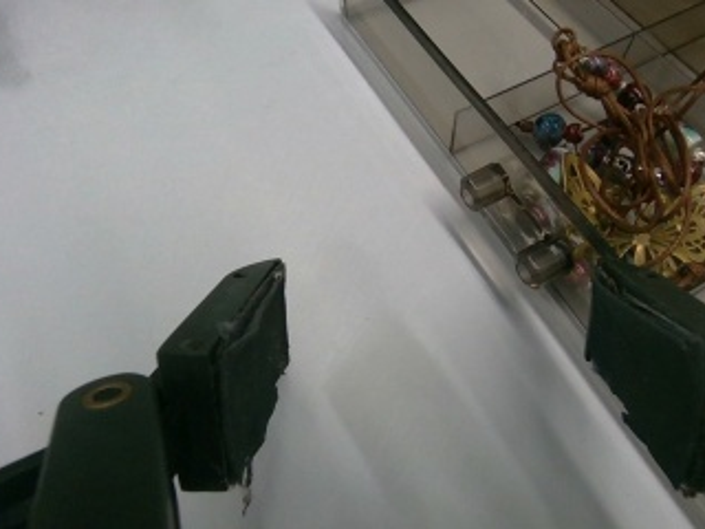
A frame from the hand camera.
For the point at <194, 479> versus the gold filigree pendant located at <695, 225>, the deeper object is the gold filigree pendant located at <695, 225>.
The estimated depth of the point at <34, 355> from the camera is 13cm.
The distance from the camera to the point at <487, 36> is 17cm.
The z-distance from the camera to the point at <3, 333> is 13cm.
